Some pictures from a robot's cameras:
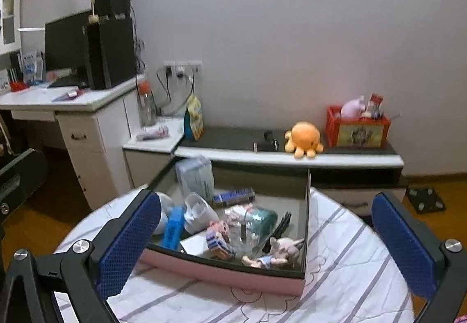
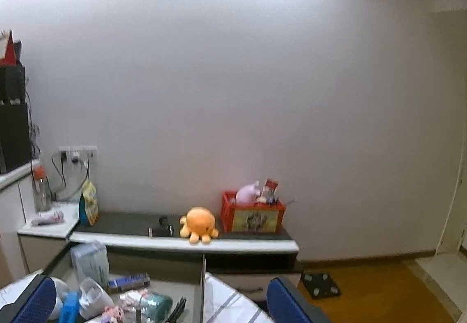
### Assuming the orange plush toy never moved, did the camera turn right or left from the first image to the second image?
right

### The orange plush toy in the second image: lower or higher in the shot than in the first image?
lower

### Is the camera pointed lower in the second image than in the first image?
no

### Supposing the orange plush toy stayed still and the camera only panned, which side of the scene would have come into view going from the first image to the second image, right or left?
right

